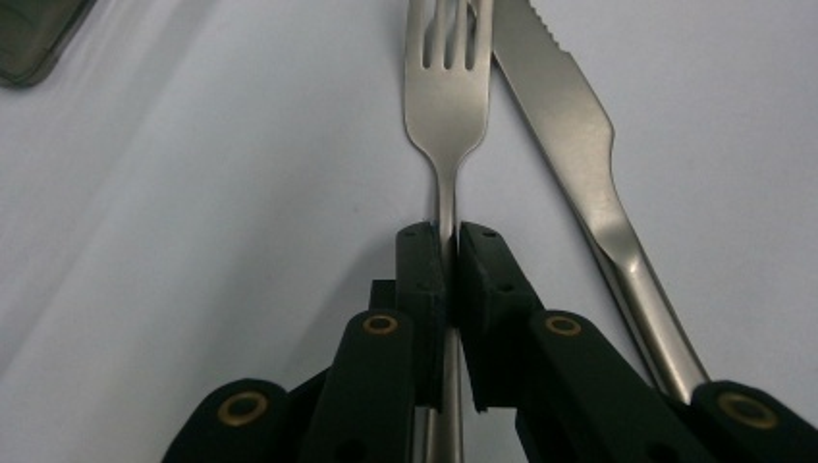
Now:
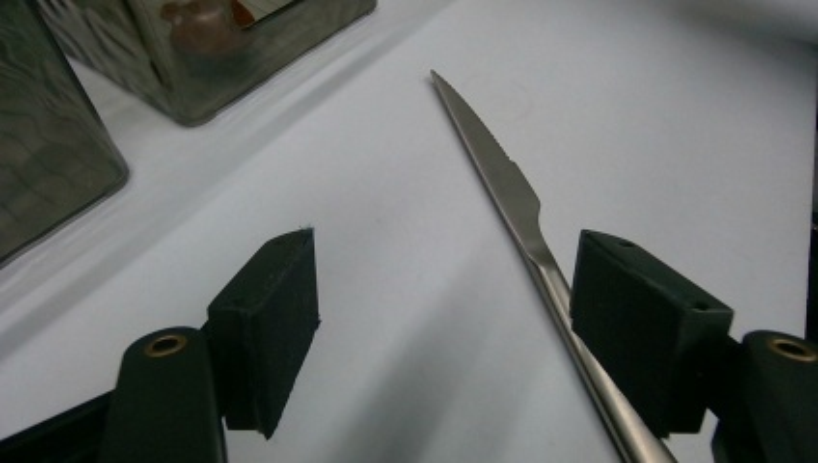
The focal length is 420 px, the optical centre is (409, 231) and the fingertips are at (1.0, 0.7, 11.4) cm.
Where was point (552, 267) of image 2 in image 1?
[635, 255]
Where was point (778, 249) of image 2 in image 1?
out of view
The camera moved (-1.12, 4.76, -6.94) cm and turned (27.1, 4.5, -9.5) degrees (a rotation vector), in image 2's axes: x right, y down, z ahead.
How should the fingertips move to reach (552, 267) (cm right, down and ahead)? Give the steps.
Match in image 1: (635, 255)
Lens distortion: small
Corrected for the turn = (635, 255) rotated by (-27.1, -4.5, 9.5) degrees = (603, 513)
Disparity in y = 513 - 267 = 246 px
Pixels from centre = 513 - 231 = 282 px
Depth = (focal length * move down - pixels from centre * move ahead) / disparity = (420 * 4.76 - 282 * (-6.94)) / 246 = (1999.2 - (-1957.08)) / 246 = 3956.28 / 246 = 16.1 cm
Right of the camera = (x - centre x) * depth / focal length = (552 - 409) * 16.1 / 420 = 5.5 cm
Down from the camera = (y - centre y) * depth / focal length = (267 - 231) * 16.1 / 420 = 1.4 cm
From the fingertips = (right, down, depth) - fingertips = (5.5, 1.4, 16.1) - (1.0, 0.7, 11.4) = (4.5, 0.7, 4.7) cm
Would closing now pinch that exact spot? no
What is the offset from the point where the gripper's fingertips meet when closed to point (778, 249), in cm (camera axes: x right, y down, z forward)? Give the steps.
Match in image 1: out of view, so can't triangulate
Depth ~ 19.6 cm
Right of the camera ~ 17.4 cm
Down from the camera ~ 0.8 cm
From the fingertips = (right, down, depth) - fingertips = (17.4, 0.8, 19.6) - (1.0, 0.7, 11.4) = (16.4, 0.1, 8.2) cm
Would closing now pinch that exact spot? no
